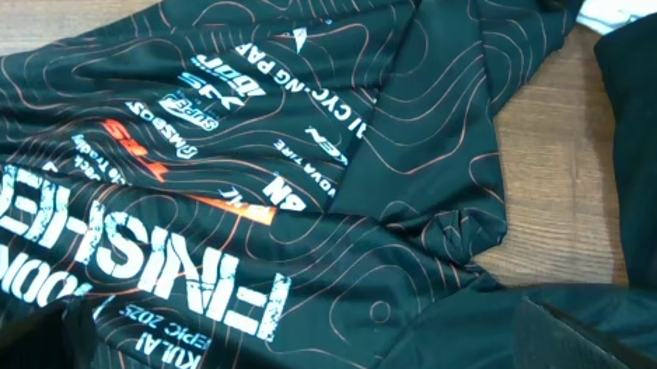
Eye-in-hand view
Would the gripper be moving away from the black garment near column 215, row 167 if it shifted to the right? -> Yep.
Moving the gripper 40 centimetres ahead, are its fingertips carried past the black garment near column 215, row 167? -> Yep.
